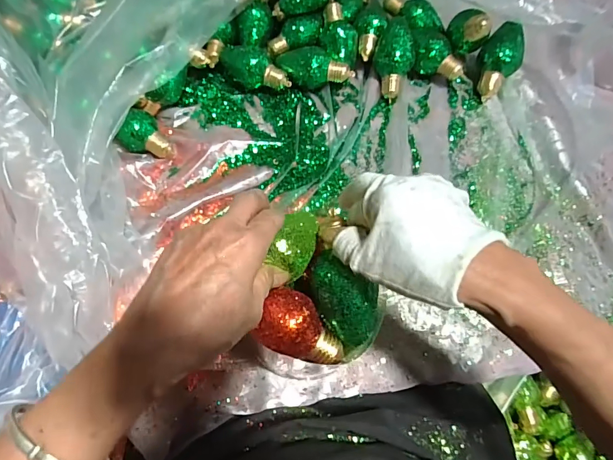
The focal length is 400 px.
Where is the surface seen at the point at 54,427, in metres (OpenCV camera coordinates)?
(-0.119, 0.094, 0.176)

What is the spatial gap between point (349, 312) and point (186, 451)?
0.22 meters

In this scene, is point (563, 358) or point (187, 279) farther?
point (563, 358)

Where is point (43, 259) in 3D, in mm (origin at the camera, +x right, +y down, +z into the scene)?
(-237, 27, 334)

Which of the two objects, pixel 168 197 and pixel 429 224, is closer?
pixel 429 224

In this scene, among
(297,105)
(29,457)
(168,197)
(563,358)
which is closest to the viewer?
(29,457)

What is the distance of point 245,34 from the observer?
0.55 m

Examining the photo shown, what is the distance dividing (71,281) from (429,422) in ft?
1.15

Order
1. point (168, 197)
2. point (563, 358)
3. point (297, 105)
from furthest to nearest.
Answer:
1. point (297, 105)
2. point (168, 197)
3. point (563, 358)

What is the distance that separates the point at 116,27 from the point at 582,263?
0.58 m

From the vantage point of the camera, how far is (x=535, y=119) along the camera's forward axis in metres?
0.54

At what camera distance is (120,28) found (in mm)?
434

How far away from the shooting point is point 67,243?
0.34m

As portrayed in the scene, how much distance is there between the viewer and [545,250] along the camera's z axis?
1.534ft

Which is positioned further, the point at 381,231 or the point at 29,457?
the point at 381,231

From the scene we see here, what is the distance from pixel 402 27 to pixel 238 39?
22.3cm

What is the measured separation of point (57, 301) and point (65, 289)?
0.01 m

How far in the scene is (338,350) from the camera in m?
0.31

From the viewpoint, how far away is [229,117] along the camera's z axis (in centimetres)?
53.1

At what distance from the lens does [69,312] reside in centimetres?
33.9

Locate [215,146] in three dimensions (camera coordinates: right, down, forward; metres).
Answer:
(-0.117, -0.107, 0.495)

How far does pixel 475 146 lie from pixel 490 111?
65 mm

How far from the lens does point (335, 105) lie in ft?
1.78
